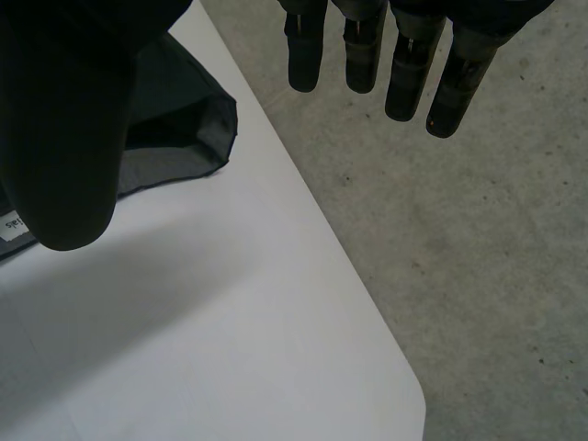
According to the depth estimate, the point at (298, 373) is 41.5 cm from the camera.
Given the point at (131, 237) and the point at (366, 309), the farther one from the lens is the point at (366, 309).
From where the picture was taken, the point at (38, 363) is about 22.6 cm away.
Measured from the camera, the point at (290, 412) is 37.5 cm away.
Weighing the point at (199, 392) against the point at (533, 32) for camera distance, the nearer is the point at (199, 392).
